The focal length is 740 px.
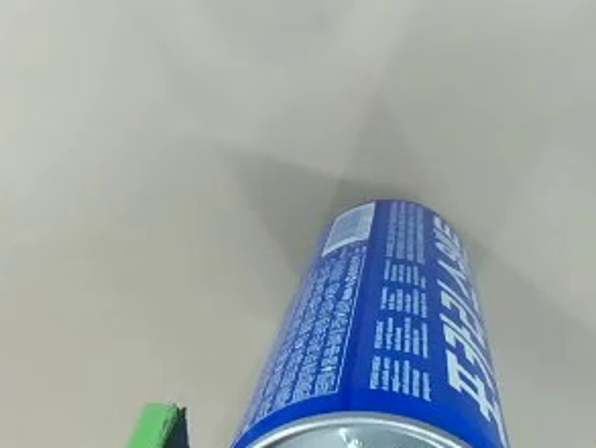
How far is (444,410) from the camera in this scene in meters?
0.11

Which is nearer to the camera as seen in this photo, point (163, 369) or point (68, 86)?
point (68, 86)

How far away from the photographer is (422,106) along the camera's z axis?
0.22 m

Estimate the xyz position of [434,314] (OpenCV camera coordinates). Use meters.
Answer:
(0.027, 0.018, 0.145)

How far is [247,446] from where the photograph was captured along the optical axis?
0.361 ft

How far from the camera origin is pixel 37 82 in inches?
9.18

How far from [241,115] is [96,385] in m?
0.11

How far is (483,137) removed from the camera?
8.51 inches

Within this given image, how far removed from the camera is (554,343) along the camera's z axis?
0.754 feet

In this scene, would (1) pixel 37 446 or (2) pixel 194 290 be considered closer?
(2) pixel 194 290

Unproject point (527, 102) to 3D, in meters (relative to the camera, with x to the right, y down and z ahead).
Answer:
(0.069, -0.036, 0.212)

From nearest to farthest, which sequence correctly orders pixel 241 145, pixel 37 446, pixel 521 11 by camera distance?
pixel 521 11, pixel 241 145, pixel 37 446

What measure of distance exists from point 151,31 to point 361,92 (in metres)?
0.07

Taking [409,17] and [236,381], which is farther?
[236,381]

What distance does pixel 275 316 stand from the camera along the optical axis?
0.794ft

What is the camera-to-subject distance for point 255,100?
22.4 cm

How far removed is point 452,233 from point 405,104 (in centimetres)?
4.1

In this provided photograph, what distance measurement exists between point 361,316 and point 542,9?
0.390 ft

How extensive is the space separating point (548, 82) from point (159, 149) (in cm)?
12.3

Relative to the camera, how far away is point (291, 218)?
23.2cm

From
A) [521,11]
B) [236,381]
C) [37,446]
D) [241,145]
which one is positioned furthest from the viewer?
[37,446]

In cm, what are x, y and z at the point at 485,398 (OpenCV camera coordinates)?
(3.3, 3.1, 12.5)
